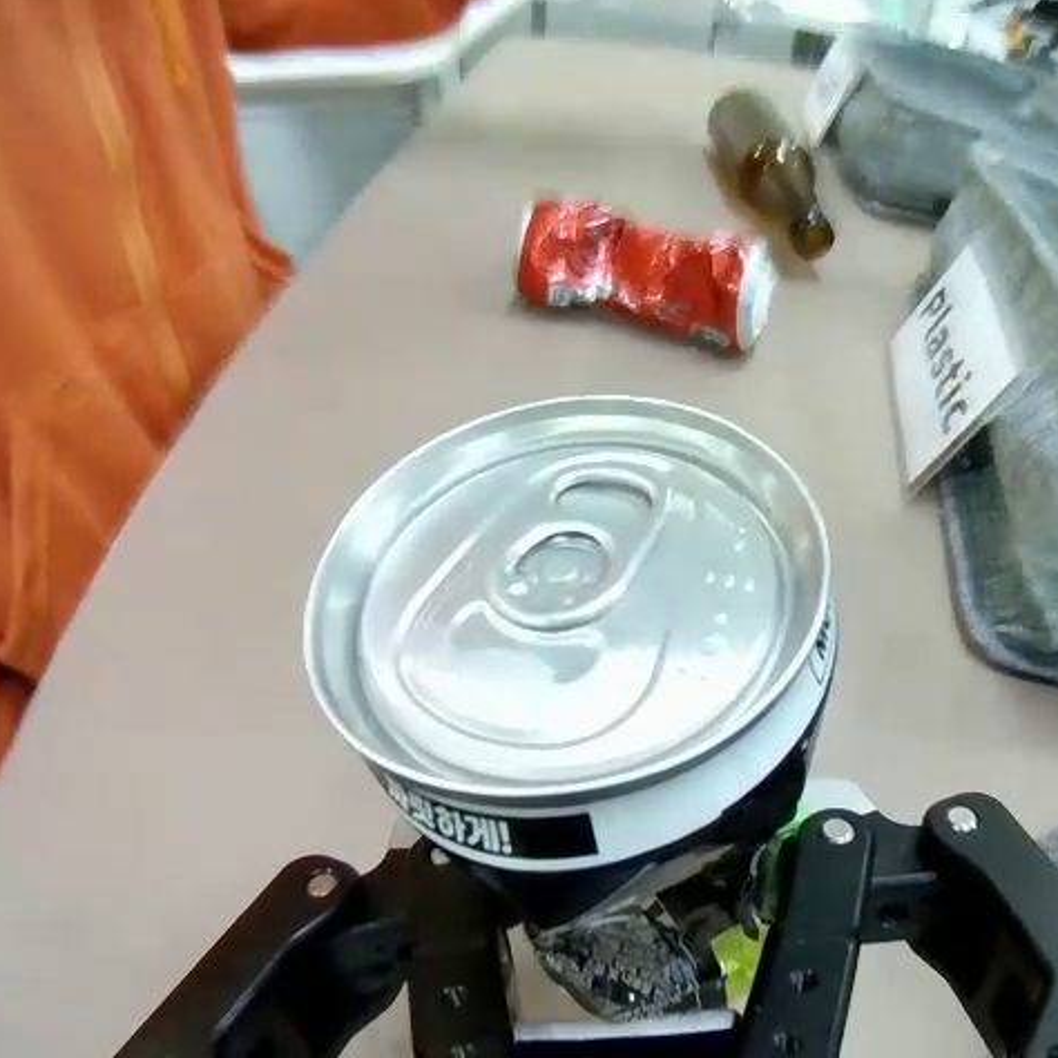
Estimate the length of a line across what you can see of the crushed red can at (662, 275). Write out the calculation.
Actual size ≈ 12.5 cm
Edges: (521, 239), (769, 303)
Apparent size = sqrt((769 - 521)^2 + (303 - 239)^2) = 256 px
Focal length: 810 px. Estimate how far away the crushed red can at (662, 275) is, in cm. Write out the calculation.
Depth = focal length * actual size / apparent size = 810 * 12.5 / 256 = 39.6 cm
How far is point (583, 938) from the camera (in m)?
0.099
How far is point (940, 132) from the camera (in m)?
0.453
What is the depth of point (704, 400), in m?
0.364
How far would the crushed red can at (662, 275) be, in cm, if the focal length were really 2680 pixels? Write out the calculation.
Depth = focal length * actual size / apparent size = 2680 * 12.5 / 256 = 130.9 cm
